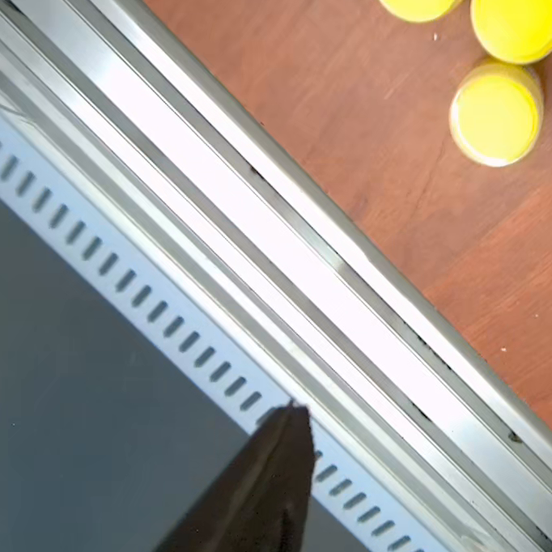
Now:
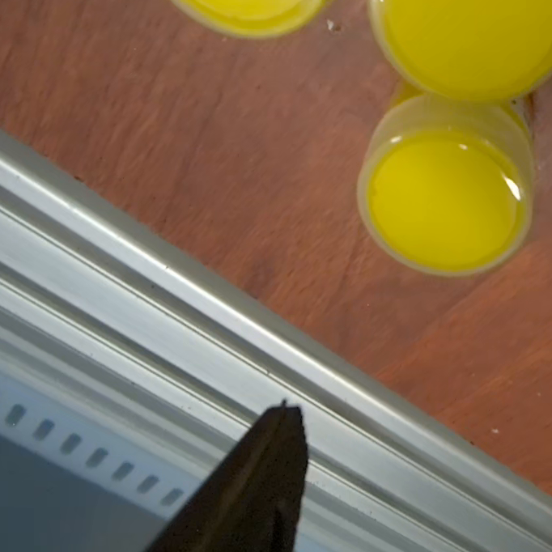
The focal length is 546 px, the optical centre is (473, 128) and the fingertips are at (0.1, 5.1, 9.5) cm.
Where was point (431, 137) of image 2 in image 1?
[490, 81]
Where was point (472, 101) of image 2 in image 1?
[513, 64]
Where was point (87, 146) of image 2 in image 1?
[276, 100]
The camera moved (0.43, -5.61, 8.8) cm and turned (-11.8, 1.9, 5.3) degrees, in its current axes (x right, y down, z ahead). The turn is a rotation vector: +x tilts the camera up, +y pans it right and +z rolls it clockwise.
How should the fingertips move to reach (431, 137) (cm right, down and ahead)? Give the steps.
In image 1: (490, 81)
Lens distortion: small
Without the rotation = (490, 81) rotated by (11.8, -1.9, -5.3) degrees = (462, -36)
Disparity in y = -36 - 137 = -173 px
Pixels from centre = -36 - 128 = -164 px
Depth = (focal length · move down - pixels from centre · move ahead) / disparity = (546 · (-5.61) - (-164) · 8.8) / (-173) = (-3063.06 - (-1443.2)) / (-173) = -1619.86 / (-173) = 9.4 cm
Right of the camera = (x - centre x) · depth / focal length = (431 - 473) · 9.4 / 546 = -0.7 cm
Down from the camera = (y - centre y) · depth / focal length = (137 - 128) · 9.4 / 546 = 0.2 cm
Offset = (right, down, depth) - fingertips = (-0.7, 0.2, 9.4) - (0.1, 5.1, 9.5) = (-0.8, -4.9, -0.1) cm
Between the fingers? no
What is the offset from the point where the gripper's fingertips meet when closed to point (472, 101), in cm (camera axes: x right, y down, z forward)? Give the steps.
In image 1: (513, 64)
Lens distortion: small
Without the rotation = (513, 64) rotated by (11.8, -1.9, -5.3) degrees = (485, -57)
Disparity in y = -57 - 101 = -158 px
Pixels from centre = -57 - 128 = -185 px
Depth = (focal length · move down - pixels from centre · move ahead) / disparity = (546 · (-5.61) - (-185) · 8.8) / (-158) = (-3063.06 - (-1628)) / (-158) = -1435.06 / (-158) = 9.1 cm
Right of the camera = (x - centre x) · depth / focal length = (472 - 473) · 9.1 / 546 = 0.0 cm
Down from the camera = (y - centre y) · depth / focal length = (101 - 128) · 9.1 / 546 = -0.4 cm
Offset = (right, down, depth) - fingertips = (0.0, -0.4, 9.1) - (0.1, 5.1, 9.5) = (-0.1, -5.5, -0.4) cm
Between the fingers? no
